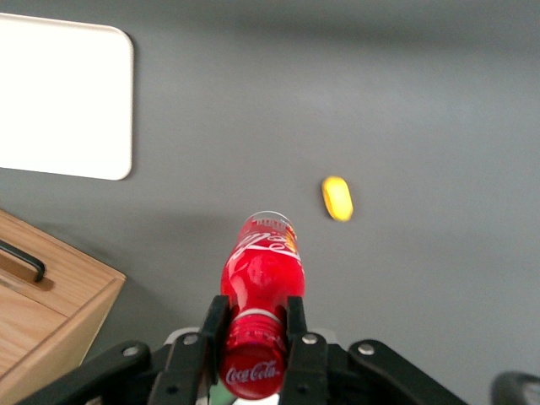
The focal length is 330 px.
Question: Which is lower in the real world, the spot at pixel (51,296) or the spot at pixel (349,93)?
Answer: The spot at pixel (349,93)

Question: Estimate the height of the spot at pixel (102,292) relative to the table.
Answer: 7.8 cm

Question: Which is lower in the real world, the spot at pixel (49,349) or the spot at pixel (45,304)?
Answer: The spot at pixel (45,304)

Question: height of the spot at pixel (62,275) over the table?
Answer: 8.9 cm

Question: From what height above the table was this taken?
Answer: 61.4 cm

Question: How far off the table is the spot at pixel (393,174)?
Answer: 0.0 cm

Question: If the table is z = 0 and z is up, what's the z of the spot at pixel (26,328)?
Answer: 21.6 cm

